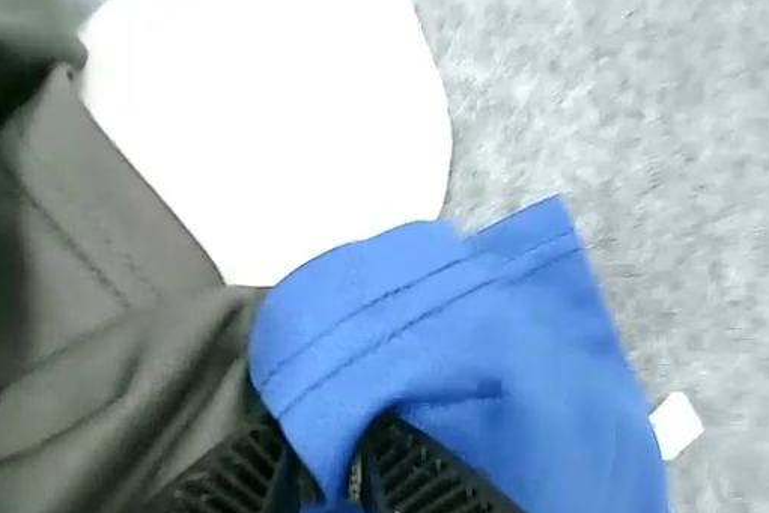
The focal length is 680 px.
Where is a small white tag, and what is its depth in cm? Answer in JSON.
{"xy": [673, 424], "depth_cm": 22.1}
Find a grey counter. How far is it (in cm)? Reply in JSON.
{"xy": [742, 130], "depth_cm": 21.9}
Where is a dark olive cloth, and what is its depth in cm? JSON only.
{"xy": [18, 325], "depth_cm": 16.9}
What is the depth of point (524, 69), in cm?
20.5
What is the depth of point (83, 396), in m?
0.152
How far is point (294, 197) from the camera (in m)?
0.192
